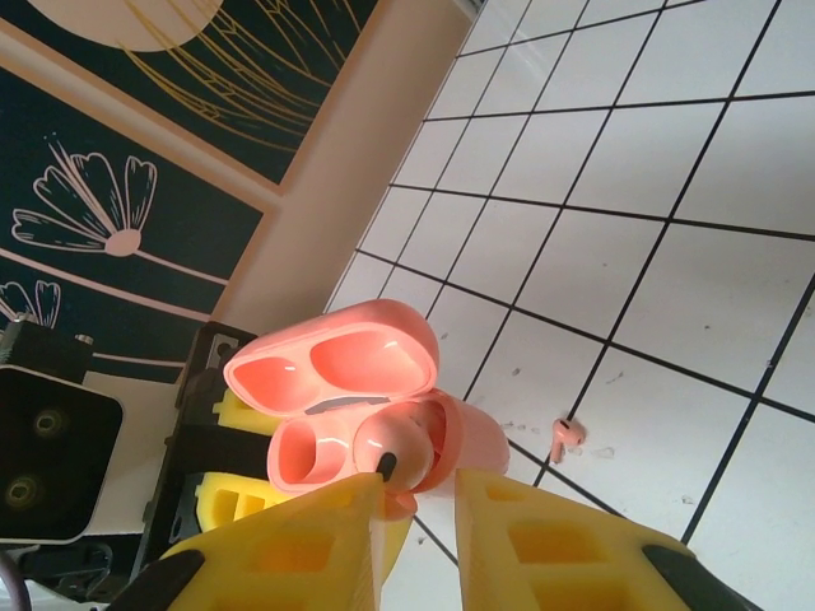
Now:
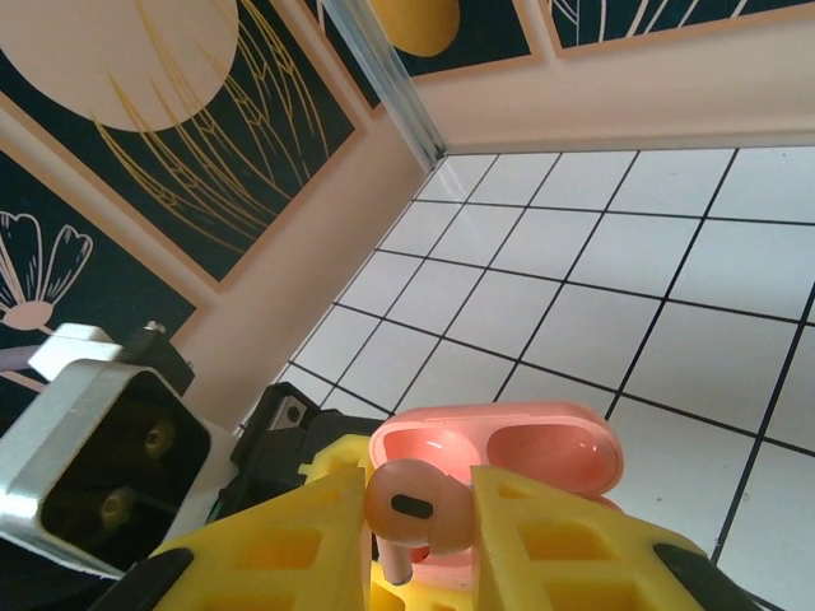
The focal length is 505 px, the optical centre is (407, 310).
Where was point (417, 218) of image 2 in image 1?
[461, 76]
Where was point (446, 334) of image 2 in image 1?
[492, 192]
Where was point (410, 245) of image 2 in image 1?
[456, 106]
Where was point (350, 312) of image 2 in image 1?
[405, 190]
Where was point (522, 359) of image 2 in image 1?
[568, 205]
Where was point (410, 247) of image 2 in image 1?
[456, 109]
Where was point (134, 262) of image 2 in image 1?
[196, 180]
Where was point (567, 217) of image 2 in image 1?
[618, 27]
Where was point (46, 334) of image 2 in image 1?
[142, 257]
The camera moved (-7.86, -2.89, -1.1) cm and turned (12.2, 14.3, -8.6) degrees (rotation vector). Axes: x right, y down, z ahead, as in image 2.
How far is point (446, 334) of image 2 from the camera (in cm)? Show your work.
Match in image 1: (492, 192)
Lens distortion: small
With the camera's turn undone = (492, 192) rotated by (-12.2, -14.3, 8.6) degrees = (373, 307)
Disparity in x = 373 − 446 = -73 px
Pixels from centre = 373 − 407 = -34 px
Depth = (focal length × move right − pixels from centre × move ahead) ÷ disparity = (505 × (-7.86) − (-34) × (-1.1)) ÷ (-73) = (-3969.3 − 37.4) ÷ (-73) = -4006.7 ÷ (-73) = 54.9 cm
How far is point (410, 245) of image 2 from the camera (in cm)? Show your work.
Match in image 1: (456, 106)
Lens distortion: small
With the camera's turn undone = (456, 106) rotated by (-12.2, -14.3, 8.6) degrees = (351, 222)
Disparity in x = 351 − 410 = -59 px
Pixels from centre = 351 − 407 = -56 px
Depth = (focal length × move right − pixels from centre × move ahead) ÷ disparity = (505 × (-7.86) − (-56) × (-1.1)) ÷ (-59) = (-3969.3 − 61.6) ÷ (-59) = -4030.9 ÷ (-59) = 68.3 cm
